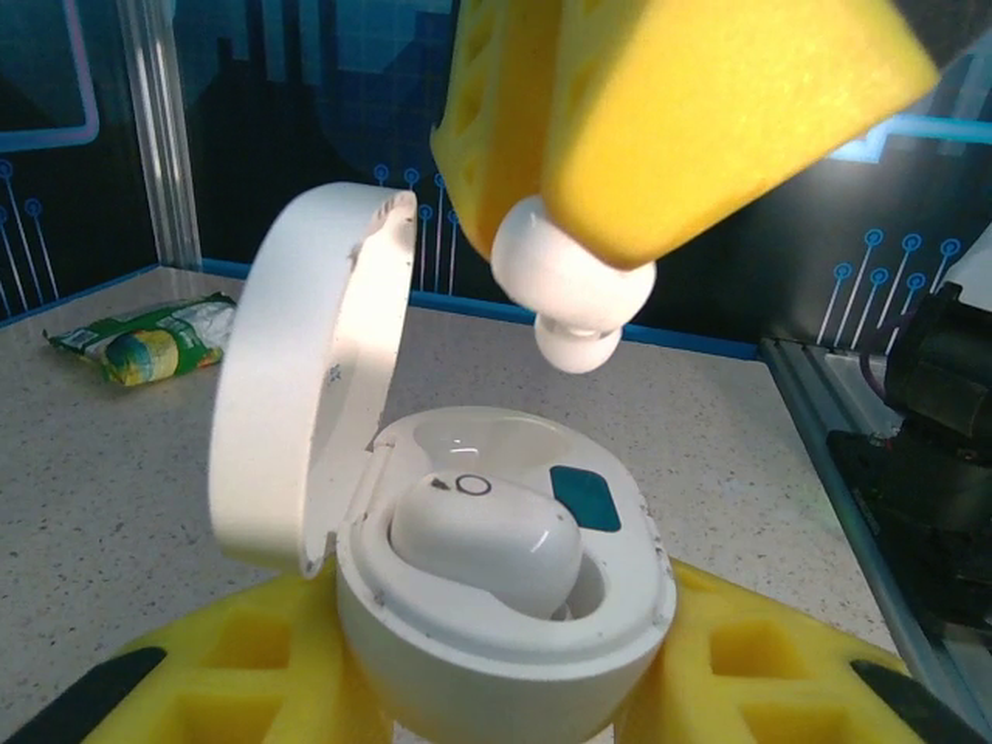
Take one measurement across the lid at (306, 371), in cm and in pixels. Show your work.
True span ≈ 4.0 cm
Edges: (259, 563), (353, 185)
Span in the image = sqrt((353 - 259)^2 + (563 - 185)^2) = 390 px
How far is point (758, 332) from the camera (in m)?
0.683
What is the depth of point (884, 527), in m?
0.378
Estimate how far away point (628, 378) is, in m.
0.558
